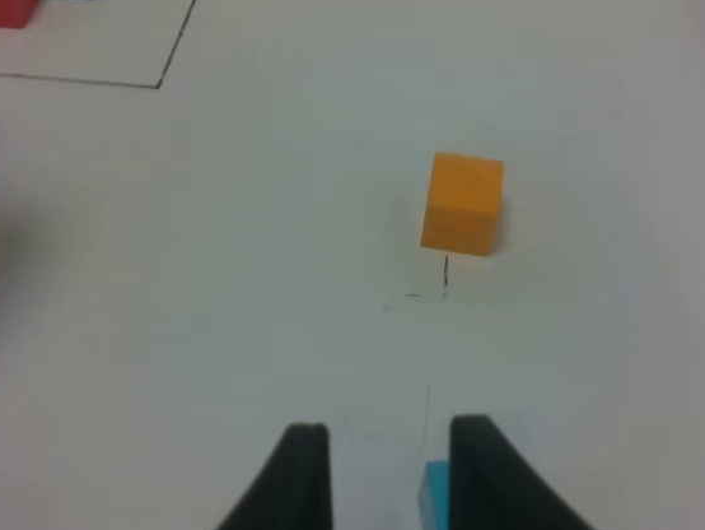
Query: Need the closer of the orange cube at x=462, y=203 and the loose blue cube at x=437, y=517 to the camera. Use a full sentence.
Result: Out of the orange cube at x=462, y=203 and the loose blue cube at x=437, y=517, closest to the camera is the loose blue cube.
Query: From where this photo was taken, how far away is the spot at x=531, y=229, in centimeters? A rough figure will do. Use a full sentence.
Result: From the viewpoint of this photo, the spot at x=531, y=229 is 46 cm away.
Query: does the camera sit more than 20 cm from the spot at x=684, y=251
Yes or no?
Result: yes
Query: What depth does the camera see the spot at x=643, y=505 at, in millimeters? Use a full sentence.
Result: The camera is separated from the spot at x=643, y=505 by 357 mm.
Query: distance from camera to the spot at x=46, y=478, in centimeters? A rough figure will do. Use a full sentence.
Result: From the viewpoint of this photo, the spot at x=46, y=478 is 10 cm away.
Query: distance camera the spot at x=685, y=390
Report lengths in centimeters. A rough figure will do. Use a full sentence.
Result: The estimated depth of the spot at x=685, y=390 from the camera is 39 cm.
